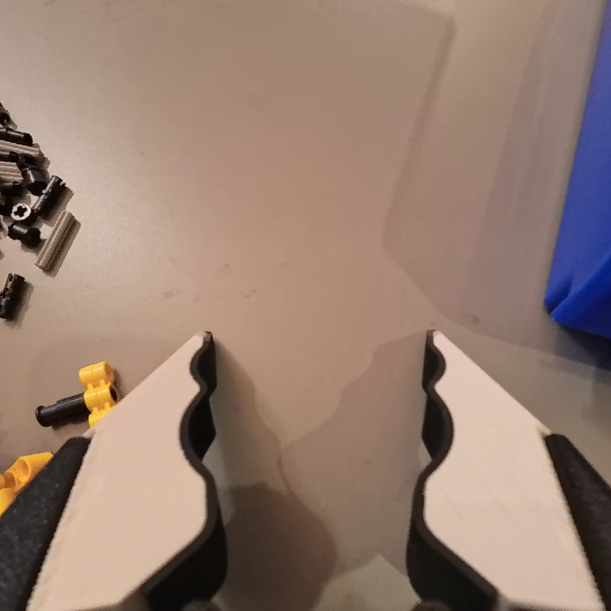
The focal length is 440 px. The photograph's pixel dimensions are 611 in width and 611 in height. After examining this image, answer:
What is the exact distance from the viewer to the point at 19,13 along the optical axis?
0.726ft

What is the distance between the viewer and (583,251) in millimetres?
124

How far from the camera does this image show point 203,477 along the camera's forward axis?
0.257 ft

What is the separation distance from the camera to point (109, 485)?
0.08m

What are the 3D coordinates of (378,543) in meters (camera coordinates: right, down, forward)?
(0.023, 0.075, 0.125)

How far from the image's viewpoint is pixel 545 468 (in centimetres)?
7.7

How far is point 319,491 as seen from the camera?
0.13 metres

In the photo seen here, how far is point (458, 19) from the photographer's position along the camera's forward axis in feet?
0.70

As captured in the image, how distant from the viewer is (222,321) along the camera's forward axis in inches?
6.23

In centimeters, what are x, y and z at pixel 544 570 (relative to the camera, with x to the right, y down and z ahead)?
(3.6, 4.0, 5.8)

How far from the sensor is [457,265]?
16.4 centimetres

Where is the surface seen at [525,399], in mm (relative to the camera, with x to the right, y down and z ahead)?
(74, 33, 141)
